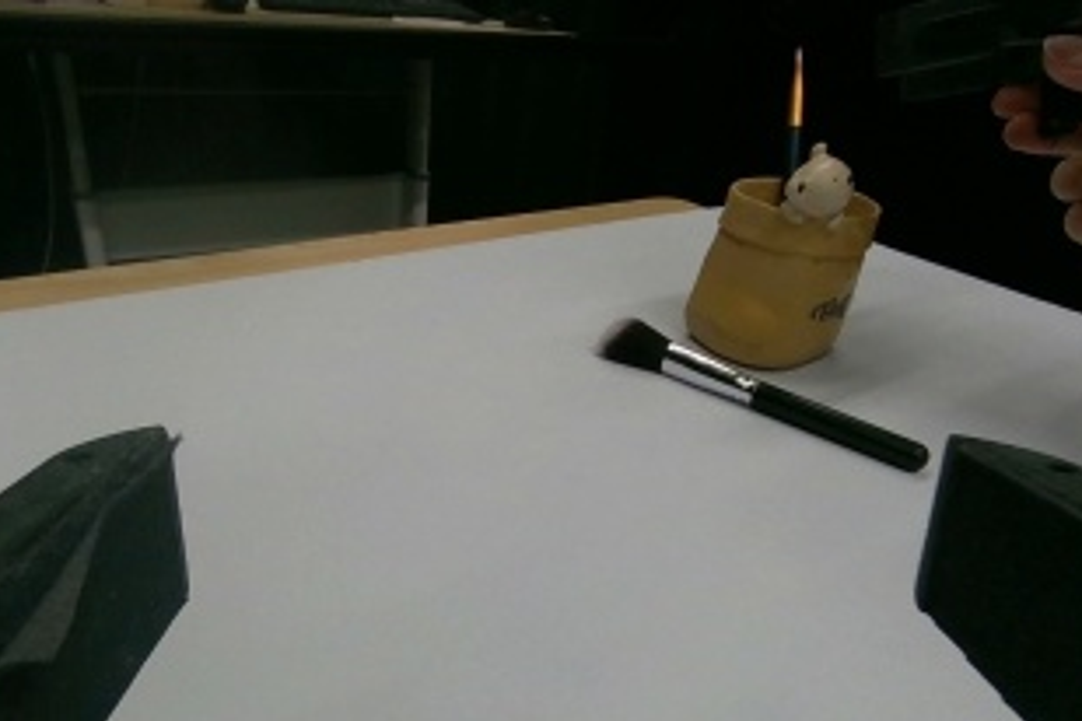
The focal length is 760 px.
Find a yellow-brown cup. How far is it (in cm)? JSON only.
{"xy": [779, 271], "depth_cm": 35.6}
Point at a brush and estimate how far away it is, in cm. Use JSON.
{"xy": [635, 344], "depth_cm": 36.8}
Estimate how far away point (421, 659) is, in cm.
21.1
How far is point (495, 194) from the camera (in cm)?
218.1
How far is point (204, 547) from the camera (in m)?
0.243
